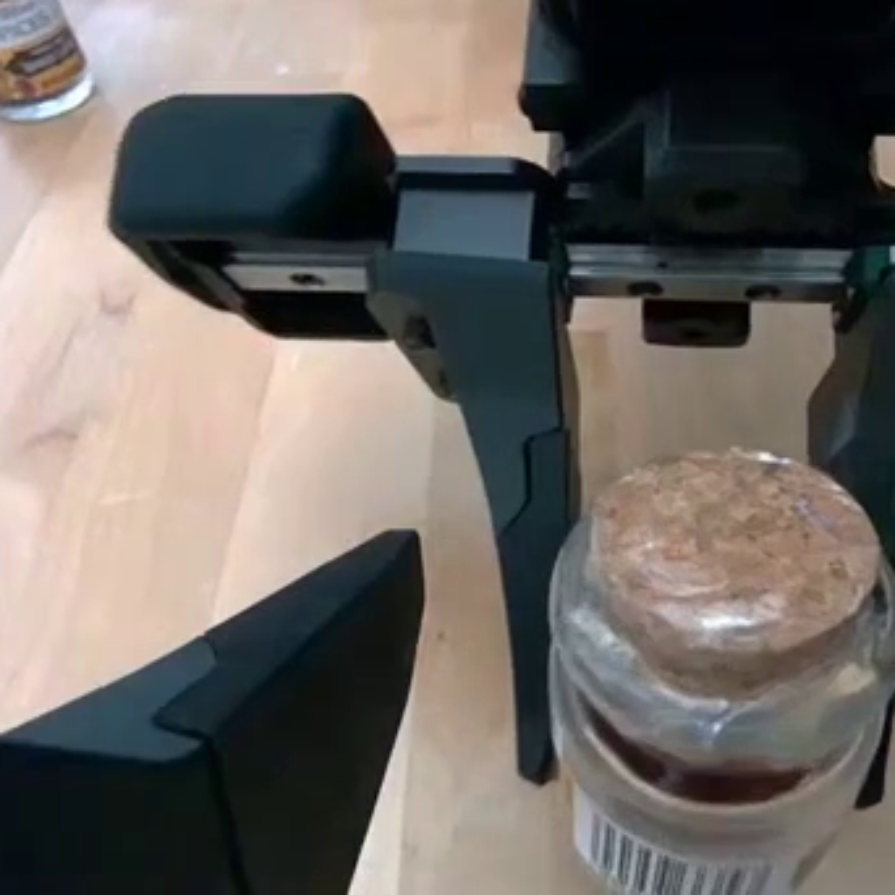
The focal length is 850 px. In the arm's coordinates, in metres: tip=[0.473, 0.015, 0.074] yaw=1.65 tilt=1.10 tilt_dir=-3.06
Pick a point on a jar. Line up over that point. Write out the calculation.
Jar: pixel (1, 19)
Spot straight below the gripper: (647, 580)
Error right in the picture ≈ -0.211 m
Error up in the picture ≈ 0.247 m
Picture right, in the arm's axes = (cos(yaw), sin(yaw)) = (cos(1.65), sin(1.65)) = (-0.079, 0.997)
Picture up, in the arm's axes = (-sin(yaw), cos(yaw)) = (-0.997, -0.079)
Move = error right × picture right + error up × picture up = -0.211 × (-0.079, 0.997) + 0.247 × (-0.997, -0.079) = (-0.230, -0.230) m
Target = tip + move = (0.473, 0.015) + (-0.230, -0.230) = (0.243, -0.215) m
Distance to move = √((-0.230)² + (-0.230)²) = 0.325 m
Lined up to begin with (within 0.02 m)? 0.325 ≥ 0.02, so no
